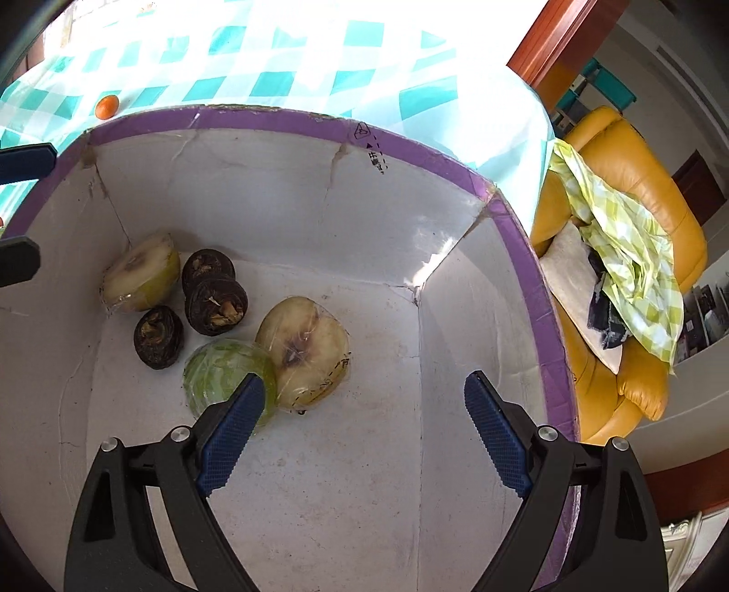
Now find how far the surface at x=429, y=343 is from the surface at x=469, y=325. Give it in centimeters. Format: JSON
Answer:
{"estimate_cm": 4.5}
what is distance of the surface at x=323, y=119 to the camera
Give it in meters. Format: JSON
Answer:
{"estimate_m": 0.114}
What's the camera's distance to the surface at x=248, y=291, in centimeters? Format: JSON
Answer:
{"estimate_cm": 18.3}
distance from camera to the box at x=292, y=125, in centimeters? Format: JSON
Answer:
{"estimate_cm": 11.5}
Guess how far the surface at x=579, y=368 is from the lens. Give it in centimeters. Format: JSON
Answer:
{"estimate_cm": 55.7}
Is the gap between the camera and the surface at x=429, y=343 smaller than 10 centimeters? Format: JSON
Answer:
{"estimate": false}
